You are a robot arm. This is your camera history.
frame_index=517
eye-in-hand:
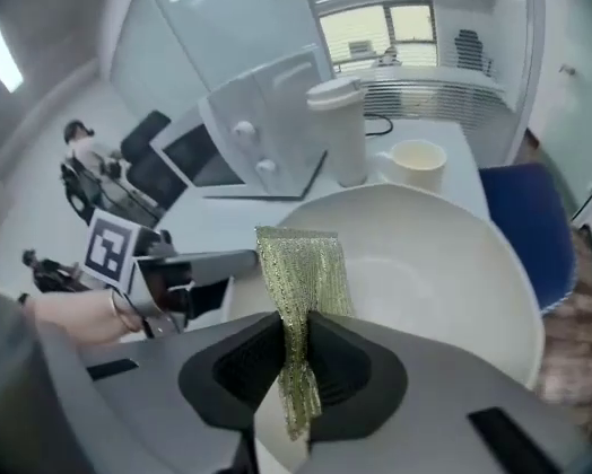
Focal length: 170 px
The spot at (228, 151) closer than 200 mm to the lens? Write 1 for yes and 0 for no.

0

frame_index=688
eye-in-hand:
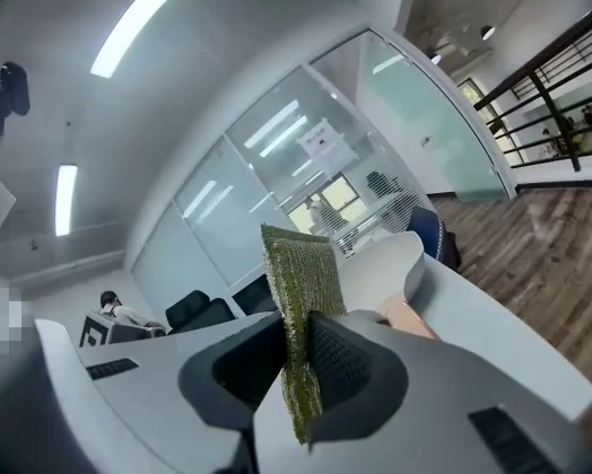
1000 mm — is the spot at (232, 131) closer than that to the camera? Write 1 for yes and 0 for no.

0

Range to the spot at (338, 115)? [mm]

1329 mm.

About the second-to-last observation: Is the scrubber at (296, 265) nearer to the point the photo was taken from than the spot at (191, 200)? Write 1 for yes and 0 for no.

1

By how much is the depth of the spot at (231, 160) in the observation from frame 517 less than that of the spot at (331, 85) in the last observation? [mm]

975 mm.

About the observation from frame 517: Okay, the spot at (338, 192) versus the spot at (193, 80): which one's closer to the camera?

The spot at (338, 192).

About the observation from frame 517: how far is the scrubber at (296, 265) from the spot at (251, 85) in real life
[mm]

251 mm.

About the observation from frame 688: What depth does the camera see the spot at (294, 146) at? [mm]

1469 mm.

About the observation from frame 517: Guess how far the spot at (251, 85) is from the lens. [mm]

186 mm.

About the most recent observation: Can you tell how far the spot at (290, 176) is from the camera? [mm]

1529 mm.

